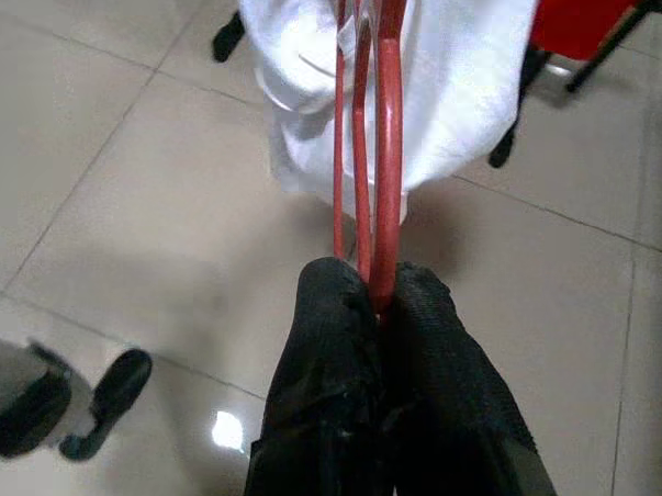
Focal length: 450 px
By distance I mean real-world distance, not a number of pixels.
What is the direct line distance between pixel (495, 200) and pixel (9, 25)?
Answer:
44.7 inches
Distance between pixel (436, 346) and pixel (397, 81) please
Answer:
1.7 inches
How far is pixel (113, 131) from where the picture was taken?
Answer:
35.3 inches
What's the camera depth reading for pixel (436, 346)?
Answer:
2.6 inches
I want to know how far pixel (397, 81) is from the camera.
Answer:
2.9 inches
